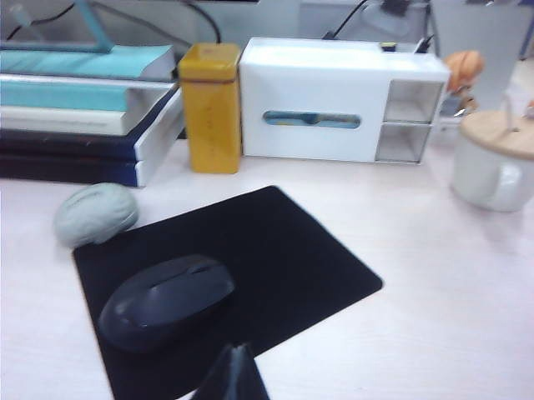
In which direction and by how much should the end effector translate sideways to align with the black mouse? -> Just about 2.9 in left.
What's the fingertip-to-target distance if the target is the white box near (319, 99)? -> About 15.4 in from the white box.
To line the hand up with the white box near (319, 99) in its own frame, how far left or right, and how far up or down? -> It's 2.3 in right and 2.1 in down in the gripper's frame.
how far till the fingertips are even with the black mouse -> About 4.8 in along the axis.
